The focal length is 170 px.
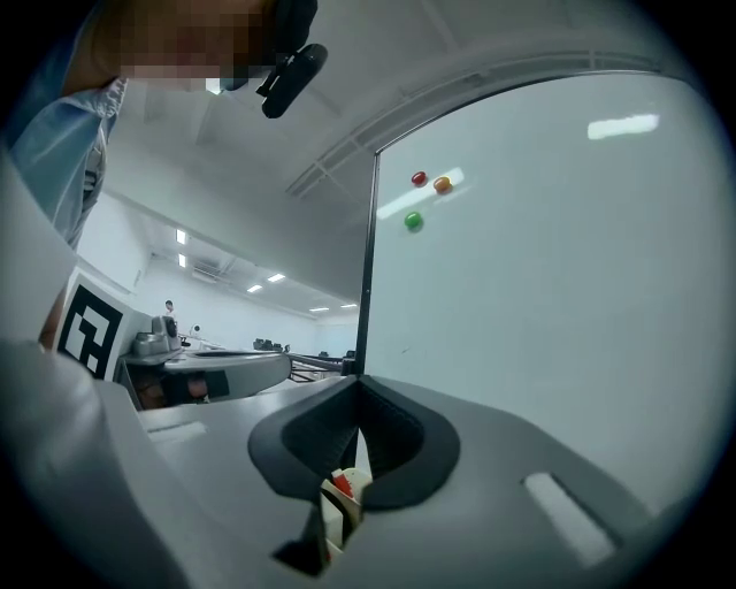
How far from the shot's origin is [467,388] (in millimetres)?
153

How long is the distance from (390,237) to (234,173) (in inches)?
109.32

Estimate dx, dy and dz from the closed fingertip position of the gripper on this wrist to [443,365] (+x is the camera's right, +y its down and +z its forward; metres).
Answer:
(0.094, 0.031, 0.071)

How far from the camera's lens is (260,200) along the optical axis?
205.2 centimetres

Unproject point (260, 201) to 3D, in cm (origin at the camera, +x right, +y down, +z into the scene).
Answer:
(-147.0, -124.3, 205.8)

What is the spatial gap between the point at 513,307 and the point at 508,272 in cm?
4.0

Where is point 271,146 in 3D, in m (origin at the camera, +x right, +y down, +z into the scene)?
(-1.153, -1.772, 1.617)

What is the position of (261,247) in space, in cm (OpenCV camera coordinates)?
(-142.1, -58.7, 213.2)

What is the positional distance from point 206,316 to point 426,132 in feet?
20.44

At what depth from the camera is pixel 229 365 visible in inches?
3.88

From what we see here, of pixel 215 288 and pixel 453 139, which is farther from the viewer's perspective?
pixel 215 288

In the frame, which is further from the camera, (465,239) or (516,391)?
(465,239)

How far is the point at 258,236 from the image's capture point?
2083 mm

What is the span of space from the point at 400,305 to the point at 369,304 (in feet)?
0.19

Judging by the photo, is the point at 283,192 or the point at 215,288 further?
the point at 215,288

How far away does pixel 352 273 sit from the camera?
128.20 inches

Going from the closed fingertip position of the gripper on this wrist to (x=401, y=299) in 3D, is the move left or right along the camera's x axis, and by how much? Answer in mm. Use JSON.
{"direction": "right", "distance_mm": 58}

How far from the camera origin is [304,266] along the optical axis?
2.60m

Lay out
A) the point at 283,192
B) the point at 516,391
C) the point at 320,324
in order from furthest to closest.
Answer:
the point at 320,324, the point at 283,192, the point at 516,391

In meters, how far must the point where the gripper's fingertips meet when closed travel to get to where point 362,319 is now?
0.17

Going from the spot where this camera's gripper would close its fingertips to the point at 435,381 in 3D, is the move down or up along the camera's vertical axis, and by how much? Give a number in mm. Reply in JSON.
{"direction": "down", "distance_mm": 50}

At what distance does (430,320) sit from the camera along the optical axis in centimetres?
20.5

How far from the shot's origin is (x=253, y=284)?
16.330 feet

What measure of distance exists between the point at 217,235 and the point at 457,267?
101.07 inches

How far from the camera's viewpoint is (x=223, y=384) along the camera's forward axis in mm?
91

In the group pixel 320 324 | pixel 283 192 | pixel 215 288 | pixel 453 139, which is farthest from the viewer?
pixel 320 324

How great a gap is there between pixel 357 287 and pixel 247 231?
2.07 metres
